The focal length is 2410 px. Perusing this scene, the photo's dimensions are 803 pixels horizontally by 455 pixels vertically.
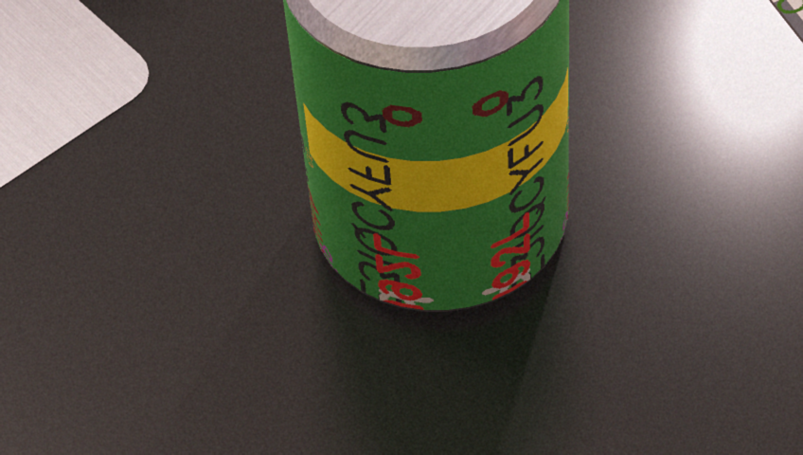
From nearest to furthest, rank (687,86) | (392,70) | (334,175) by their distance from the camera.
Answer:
(392,70)
(334,175)
(687,86)

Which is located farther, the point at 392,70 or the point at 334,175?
the point at 334,175

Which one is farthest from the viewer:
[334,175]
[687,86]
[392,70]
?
[687,86]

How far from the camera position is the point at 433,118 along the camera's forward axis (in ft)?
1.994

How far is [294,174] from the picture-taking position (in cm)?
71.2

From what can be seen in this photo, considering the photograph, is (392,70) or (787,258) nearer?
(392,70)

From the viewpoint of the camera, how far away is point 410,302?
26.46 inches

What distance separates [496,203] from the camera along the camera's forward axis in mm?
641

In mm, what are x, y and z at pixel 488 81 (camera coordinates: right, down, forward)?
(22, -36, 601)

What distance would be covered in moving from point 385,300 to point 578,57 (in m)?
0.110

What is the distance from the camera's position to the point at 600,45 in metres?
0.737

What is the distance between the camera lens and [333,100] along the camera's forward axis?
61.6cm

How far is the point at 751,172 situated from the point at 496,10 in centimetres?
13.6

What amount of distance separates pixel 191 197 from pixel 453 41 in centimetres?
14.2

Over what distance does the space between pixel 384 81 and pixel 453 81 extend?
0.056 feet

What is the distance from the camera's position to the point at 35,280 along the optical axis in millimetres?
693

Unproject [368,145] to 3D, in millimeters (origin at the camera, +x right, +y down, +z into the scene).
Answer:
(-8, -21, 622)

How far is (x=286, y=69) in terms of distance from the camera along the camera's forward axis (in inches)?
29.03

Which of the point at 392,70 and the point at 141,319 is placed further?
the point at 141,319

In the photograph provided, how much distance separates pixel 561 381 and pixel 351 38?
0.407 feet

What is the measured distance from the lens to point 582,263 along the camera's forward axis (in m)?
0.686

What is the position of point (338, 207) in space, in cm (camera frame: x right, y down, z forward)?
(-1.7, -0.6, 65.4)

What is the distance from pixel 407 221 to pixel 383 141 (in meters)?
0.032
